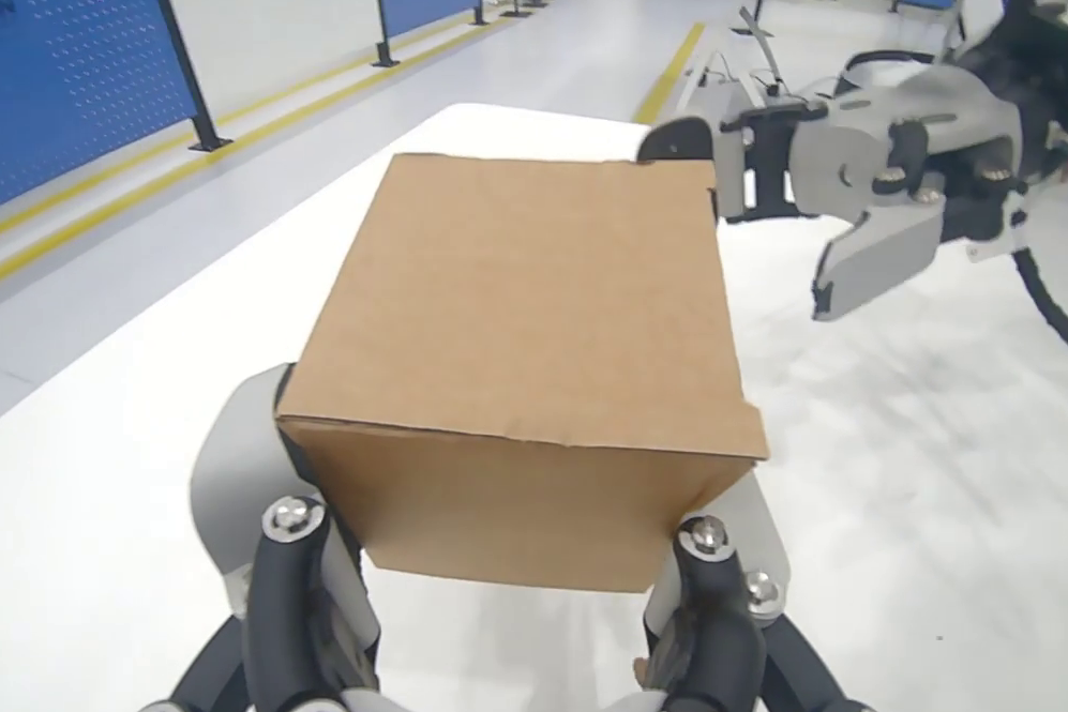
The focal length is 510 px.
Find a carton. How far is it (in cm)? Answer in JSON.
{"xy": [526, 359], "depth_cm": 8.9}
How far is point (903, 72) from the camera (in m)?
1.917
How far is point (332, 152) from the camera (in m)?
2.090
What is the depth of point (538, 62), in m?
2.978
